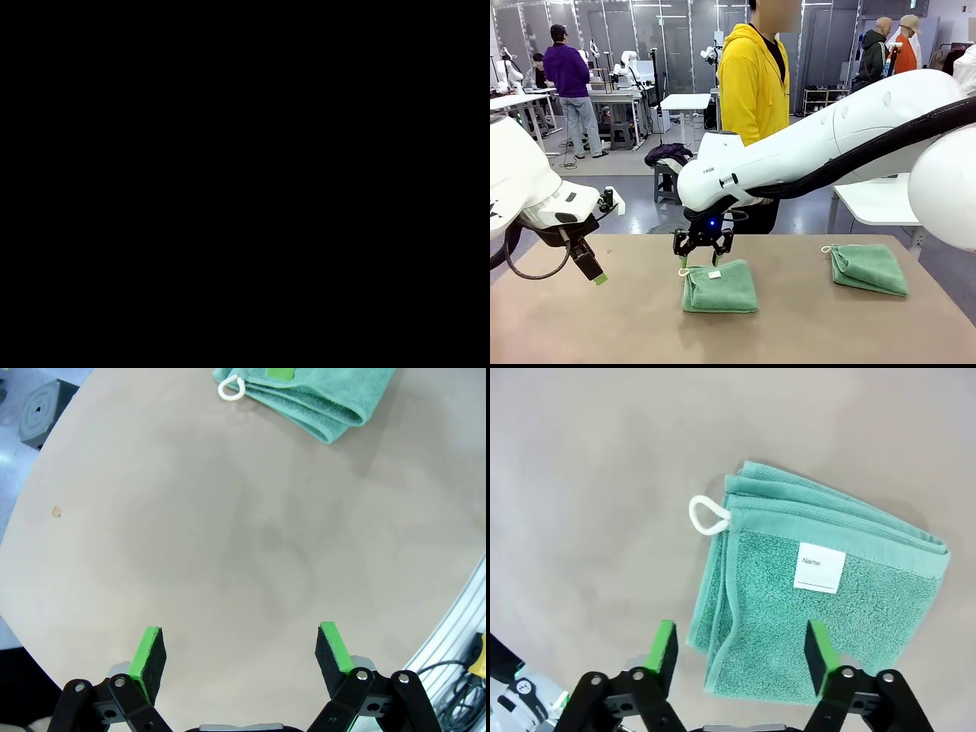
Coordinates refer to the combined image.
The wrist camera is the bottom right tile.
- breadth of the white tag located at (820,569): 3.2 cm.
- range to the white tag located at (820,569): 18.1 cm.
